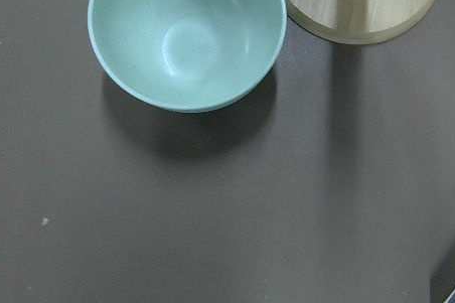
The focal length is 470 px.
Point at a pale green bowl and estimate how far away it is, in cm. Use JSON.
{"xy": [187, 18], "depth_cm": 36.5}
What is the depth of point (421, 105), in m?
0.376
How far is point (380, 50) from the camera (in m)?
0.381
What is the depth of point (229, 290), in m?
0.346
